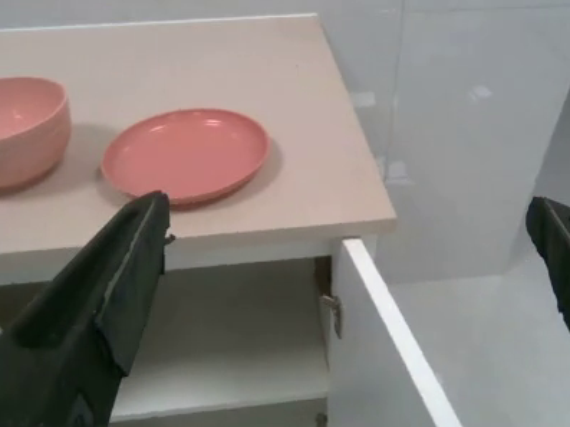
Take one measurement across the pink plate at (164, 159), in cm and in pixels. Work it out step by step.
Actual size ≈ 16.6 cm
Opposite edges: (102, 166), (267, 148)
Size in the image = √((267 - 102)² + (166 - 148)²) = 166 px
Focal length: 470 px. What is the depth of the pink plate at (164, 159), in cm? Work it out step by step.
Depth = focal length · actual size / size in the image = 470 · 16.6 / 166 = 47.0 cm
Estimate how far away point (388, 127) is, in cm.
107.6
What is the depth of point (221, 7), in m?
0.847
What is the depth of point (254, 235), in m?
0.437
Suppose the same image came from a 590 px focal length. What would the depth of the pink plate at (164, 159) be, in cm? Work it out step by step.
Depth = focal length · actual size / size in the image = 590 · 16.6 / 166 = 59.0 cm
